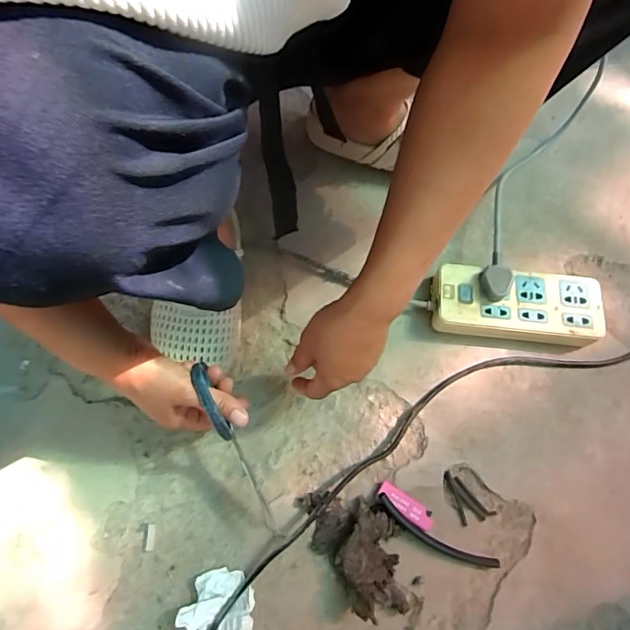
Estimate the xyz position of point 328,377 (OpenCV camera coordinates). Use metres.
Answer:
(0.012, 0.055, 0.400)

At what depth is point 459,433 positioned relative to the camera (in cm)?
50.2

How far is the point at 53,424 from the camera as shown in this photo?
20.78 inches

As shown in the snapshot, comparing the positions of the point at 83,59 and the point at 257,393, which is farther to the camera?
the point at 257,393

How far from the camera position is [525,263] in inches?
22.78

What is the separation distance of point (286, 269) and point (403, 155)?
27.1 cm

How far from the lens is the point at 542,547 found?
466mm

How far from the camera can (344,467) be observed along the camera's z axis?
504 millimetres

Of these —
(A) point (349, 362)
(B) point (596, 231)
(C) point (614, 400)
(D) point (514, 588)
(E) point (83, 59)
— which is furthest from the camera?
(B) point (596, 231)

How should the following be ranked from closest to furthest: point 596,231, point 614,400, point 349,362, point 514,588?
point 349,362 → point 514,588 → point 614,400 → point 596,231

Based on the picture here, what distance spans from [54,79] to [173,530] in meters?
0.475

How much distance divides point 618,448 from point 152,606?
0.520 m

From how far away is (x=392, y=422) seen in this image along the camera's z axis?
1.683 ft

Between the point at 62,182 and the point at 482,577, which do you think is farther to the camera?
the point at 482,577

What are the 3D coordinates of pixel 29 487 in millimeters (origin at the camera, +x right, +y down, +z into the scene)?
(-319, 192, 505)

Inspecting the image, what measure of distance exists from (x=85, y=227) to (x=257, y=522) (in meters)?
0.413

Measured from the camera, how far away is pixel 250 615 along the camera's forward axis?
0.452m

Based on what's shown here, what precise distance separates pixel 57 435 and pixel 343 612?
371 millimetres

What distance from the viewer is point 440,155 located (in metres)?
0.293

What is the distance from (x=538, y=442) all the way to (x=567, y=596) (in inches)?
5.85

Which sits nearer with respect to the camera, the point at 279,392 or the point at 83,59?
the point at 83,59

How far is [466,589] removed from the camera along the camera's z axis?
0.456 m

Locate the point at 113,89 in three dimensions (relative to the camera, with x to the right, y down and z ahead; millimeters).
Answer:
(-62, -69, 139)
